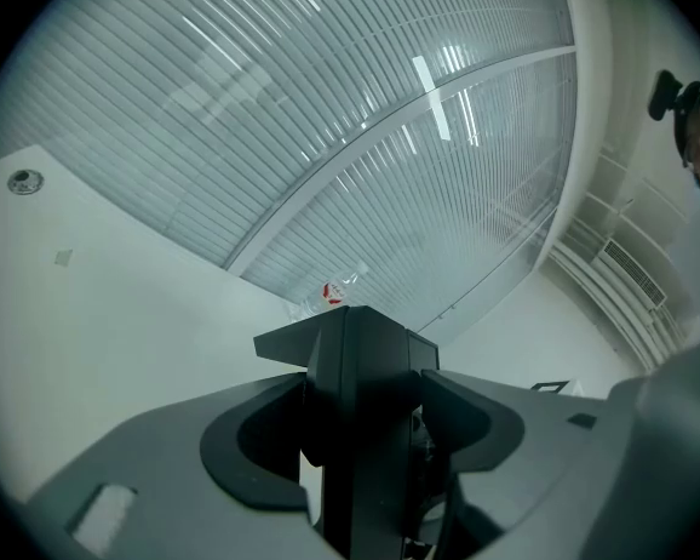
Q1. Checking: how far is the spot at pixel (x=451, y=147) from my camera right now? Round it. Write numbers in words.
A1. thirty-nine centimetres

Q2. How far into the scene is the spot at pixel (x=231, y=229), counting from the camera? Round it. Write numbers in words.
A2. thirty-five centimetres

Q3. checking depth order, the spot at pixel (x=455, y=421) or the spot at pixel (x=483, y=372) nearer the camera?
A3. the spot at pixel (x=455, y=421)

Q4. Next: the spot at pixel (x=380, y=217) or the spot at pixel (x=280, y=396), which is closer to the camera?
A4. the spot at pixel (x=280, y=396)

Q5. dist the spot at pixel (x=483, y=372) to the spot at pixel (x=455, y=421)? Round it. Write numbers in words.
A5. two hundred twenty-two centimetres

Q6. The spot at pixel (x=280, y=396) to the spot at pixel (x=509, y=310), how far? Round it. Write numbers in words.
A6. two hundred forty-eight centimetres

